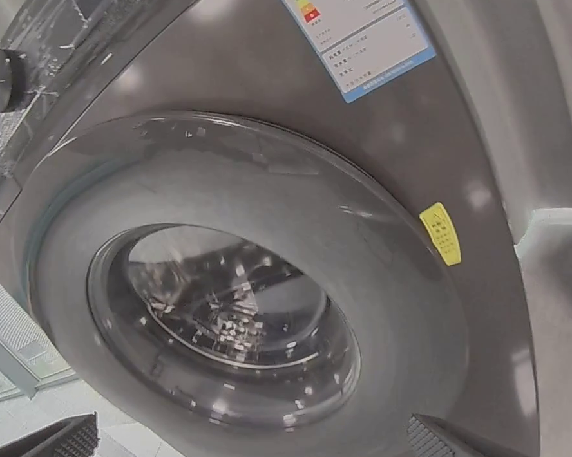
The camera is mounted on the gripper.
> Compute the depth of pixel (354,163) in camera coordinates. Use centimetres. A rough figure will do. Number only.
24
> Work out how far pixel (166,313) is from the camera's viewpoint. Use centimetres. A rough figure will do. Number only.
43
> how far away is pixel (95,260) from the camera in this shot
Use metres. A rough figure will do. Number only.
0.32
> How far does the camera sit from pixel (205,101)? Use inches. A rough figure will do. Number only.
9
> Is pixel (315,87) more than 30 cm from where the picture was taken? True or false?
false
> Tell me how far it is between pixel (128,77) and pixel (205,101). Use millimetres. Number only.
64
